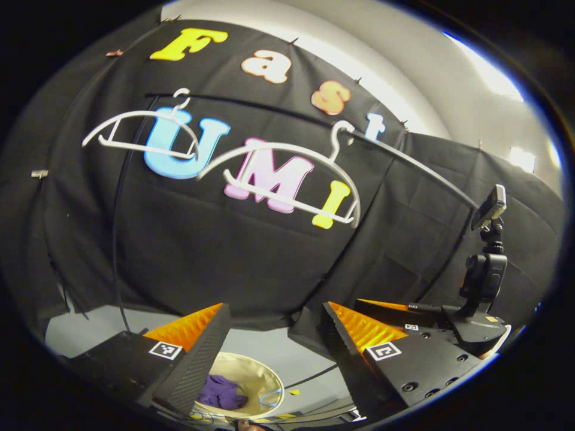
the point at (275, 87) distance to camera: 647 mm
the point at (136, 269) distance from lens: 659 mm
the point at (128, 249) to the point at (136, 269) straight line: 130 mm
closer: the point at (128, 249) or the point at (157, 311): the point at (128, 249)
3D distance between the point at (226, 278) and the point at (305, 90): 1078 mm
